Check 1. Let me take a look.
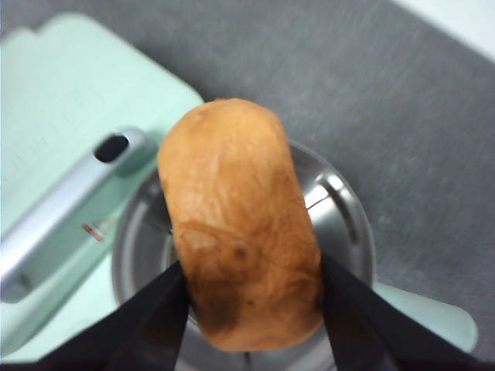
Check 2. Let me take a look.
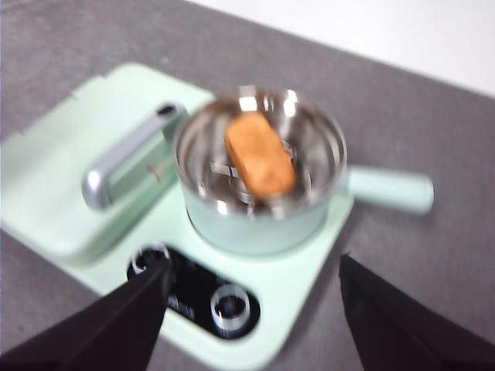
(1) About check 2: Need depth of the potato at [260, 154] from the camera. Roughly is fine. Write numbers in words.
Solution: Thirty-two centimetres.
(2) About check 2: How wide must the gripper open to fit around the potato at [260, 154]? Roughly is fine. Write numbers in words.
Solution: Five centimetres.
